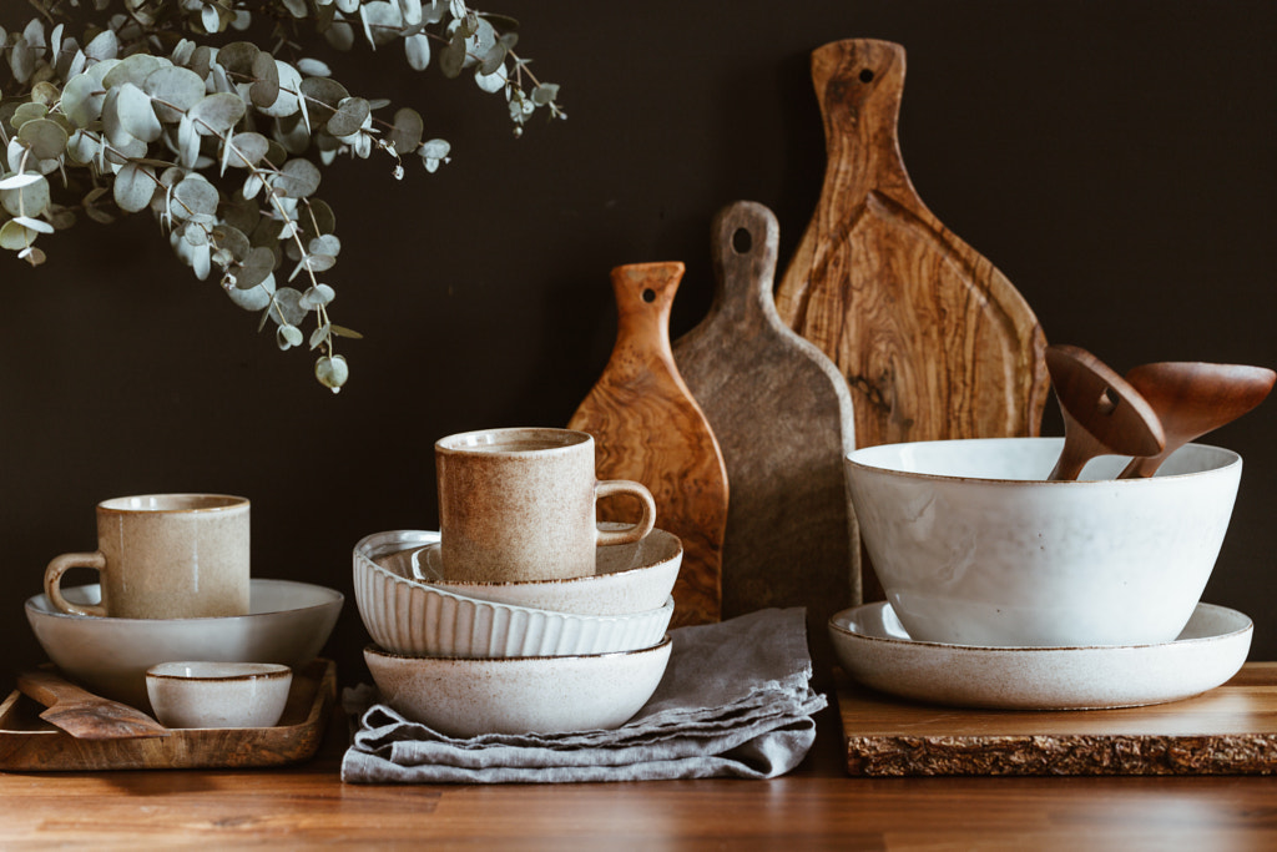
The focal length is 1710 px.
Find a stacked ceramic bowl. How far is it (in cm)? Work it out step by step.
Position in the image: (515, 638)
Opposite edges: (369, 633), (669, 640)
Span in pixels = √((669 - 369)² + (640 - 633)²) = 300 px
Actual span ≈ 16.9 cm
Distance = focal length · actual span / span in pixels = 1710 · 16.9 / 300 = 96.3 cm
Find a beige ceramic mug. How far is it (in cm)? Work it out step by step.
Position in the image: (526, 504)
Opposite edges: (439, 502), (654, 510)
Span in pixels = √((654 - 439)² + (510 - 502)²) = 215 px
Actual span ≈ 12.3 cm
Distance = focal length · actual span / span in pixels = 1710 · 12.3 / 215 = 97.8 cm
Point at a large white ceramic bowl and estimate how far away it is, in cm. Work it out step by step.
Position in the image: (1039, 542)
Opposite edges: (862, 530), (1219, 549)
Span in pixels = √((1219 - 862)² + (549 - 530)²) = 358 px
Actual span ≈ 20.6 cm
Distance = focal length · actual span / span in pixels = 1710 · 20.6 / 358 = 98.4 cm
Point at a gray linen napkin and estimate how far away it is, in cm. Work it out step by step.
Position in the image: (671, 735)
Opposite edges: (341, 777), (823, 696)
Span in pixels = √((823 - 341)² + (777 - 696)²) = 489 px
Actual span ≈ 28.1 cm
Distance = focal length · actual span / span in pixels = 1710 · 28.1 / 489 = 98.3 cm
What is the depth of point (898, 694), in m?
1.021
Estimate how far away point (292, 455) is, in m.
1.214
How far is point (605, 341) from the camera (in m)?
1.204
